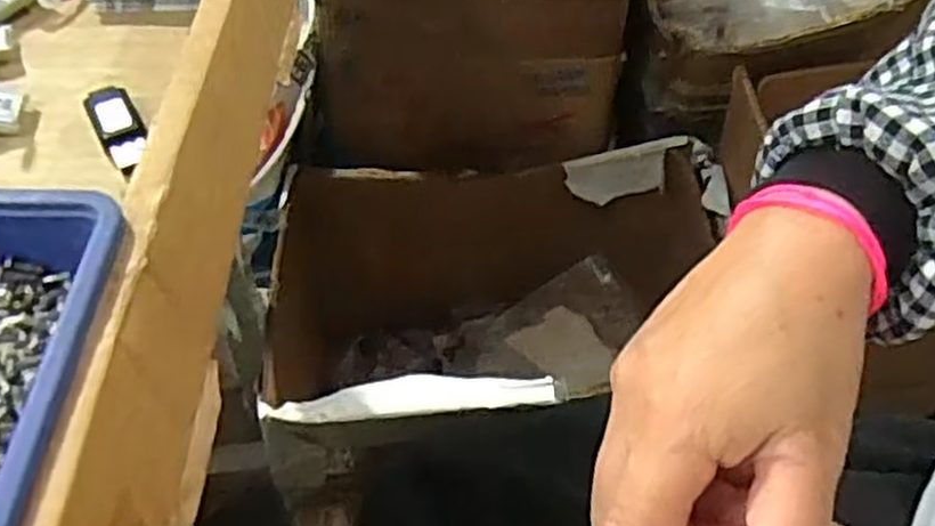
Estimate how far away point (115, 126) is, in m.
0.314
